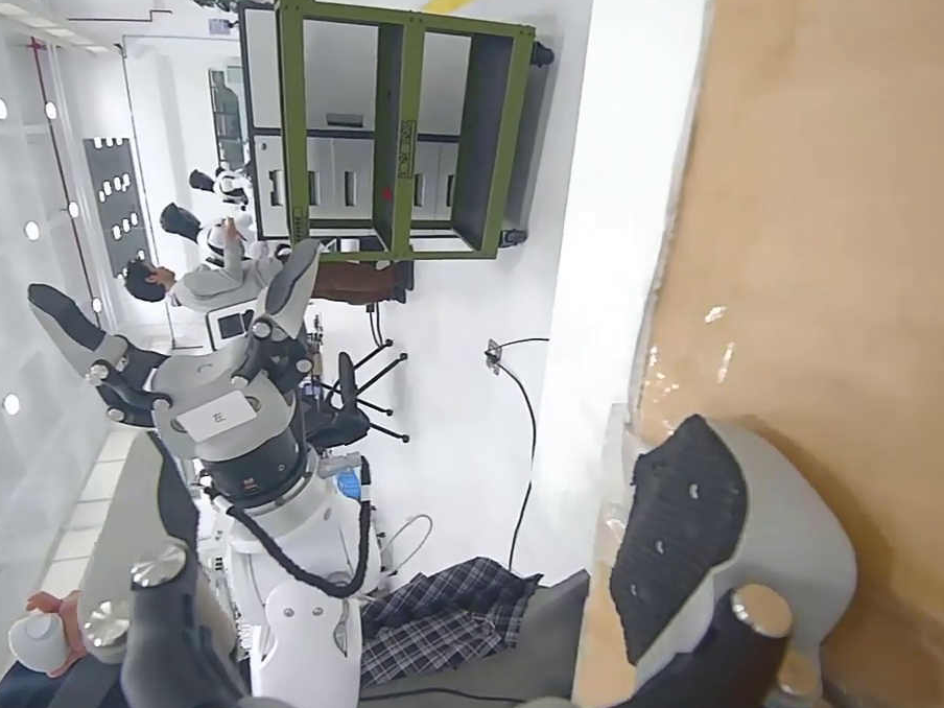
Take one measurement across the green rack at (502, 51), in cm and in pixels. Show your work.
Real size: about 61.3 cm
Edges: (379, 237), (415, 12)
Size in pixels = sqrt((415 - 379)^2 + (237 - 12)^2) = 228 px
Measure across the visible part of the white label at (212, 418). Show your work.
Real size: about 4.0 cm
Edges: (184, 432), (248, 402)
Size in pixels = sqrt((248 - 184)^2 + (432 - 402)^2) = 71 px
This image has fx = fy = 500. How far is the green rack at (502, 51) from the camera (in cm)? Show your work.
Distance from the camera = focal length * real size / size in pixels = 500 * 61.3 / 228 = 134.4 cm
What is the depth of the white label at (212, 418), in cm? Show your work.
Distance from the camera = focal length * real size / size in pixels = 500 * 4.0 / 71 = 28.2 cm
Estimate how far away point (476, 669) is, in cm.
67.4
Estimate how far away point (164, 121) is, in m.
5.065
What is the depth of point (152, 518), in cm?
9.2
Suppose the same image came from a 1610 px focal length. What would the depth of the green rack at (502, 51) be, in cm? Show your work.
Distance from the camera = focal length * real size / size in pixels = 1610 * 61.3 / 228 = 432.9 cm
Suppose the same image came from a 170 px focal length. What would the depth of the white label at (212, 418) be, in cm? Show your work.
Distance from the camera = focal length * real size / size in pixels = 170 * 4.0 / 71 = 9.6 cm
